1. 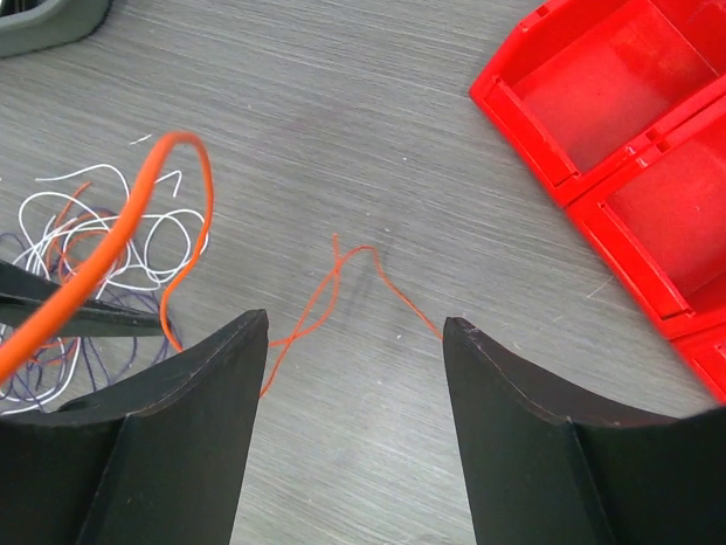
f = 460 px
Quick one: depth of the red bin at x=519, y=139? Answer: 13.7 in
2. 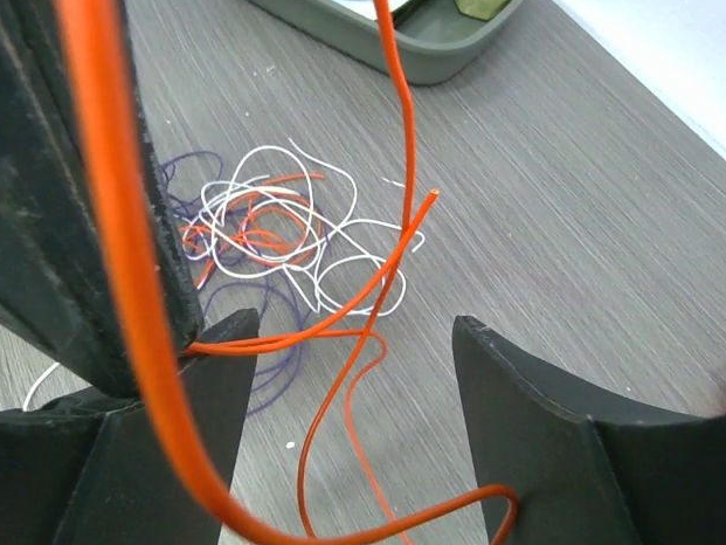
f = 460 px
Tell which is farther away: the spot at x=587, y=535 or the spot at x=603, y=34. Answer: The spot at x=603, y=34
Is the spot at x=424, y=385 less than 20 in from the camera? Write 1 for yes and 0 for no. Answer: 1
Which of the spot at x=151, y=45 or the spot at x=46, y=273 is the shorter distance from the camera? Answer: The spot at x=46, y=273
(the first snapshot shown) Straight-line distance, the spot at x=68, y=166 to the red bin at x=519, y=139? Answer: 16.6 in
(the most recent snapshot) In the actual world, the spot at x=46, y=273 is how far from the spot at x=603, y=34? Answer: 25.7 in
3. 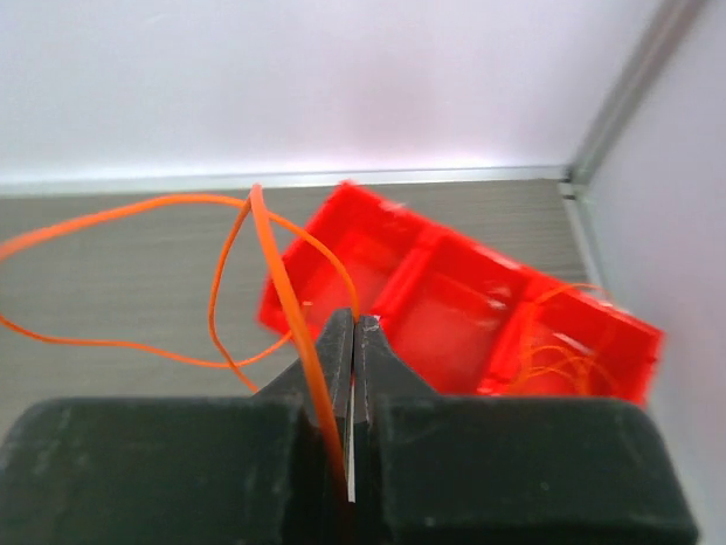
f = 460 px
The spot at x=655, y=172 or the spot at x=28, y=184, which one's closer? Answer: The spot at x=655, y=172
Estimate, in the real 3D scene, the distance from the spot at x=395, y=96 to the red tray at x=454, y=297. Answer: 9.6 in
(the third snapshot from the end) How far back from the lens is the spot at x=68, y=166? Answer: 17.6 in
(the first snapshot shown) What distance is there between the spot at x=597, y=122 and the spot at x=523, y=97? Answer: 2.5 in
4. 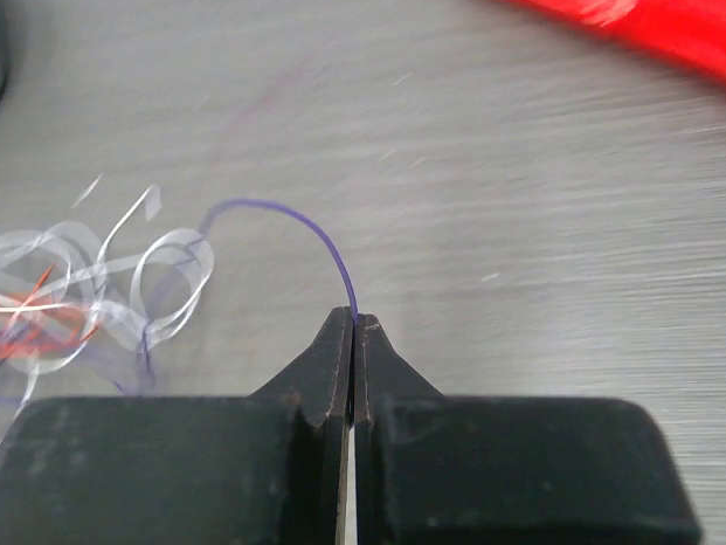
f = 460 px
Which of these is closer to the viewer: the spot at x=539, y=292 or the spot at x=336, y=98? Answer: The spot at x=539, y=292
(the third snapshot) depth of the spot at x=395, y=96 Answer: 21.1 in
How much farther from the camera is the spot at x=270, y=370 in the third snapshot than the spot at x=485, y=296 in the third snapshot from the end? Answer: 4.5 in
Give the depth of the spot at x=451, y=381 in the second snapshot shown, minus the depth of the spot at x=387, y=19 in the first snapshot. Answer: -2.6 in
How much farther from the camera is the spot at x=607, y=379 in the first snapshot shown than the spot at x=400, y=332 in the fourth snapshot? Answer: 2.5 in
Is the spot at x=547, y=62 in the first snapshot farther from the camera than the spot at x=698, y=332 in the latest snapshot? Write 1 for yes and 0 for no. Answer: 1
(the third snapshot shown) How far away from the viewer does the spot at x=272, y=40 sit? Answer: 18.5 in
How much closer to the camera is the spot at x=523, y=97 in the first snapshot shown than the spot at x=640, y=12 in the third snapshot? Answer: 3.0 in
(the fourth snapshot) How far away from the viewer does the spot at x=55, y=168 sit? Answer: 14.3 in
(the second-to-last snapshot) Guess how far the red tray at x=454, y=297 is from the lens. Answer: 20.8 in
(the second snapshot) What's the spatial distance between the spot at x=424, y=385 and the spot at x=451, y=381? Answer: 0.8 in
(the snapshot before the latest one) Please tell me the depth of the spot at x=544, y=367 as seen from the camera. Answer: 19.0 in
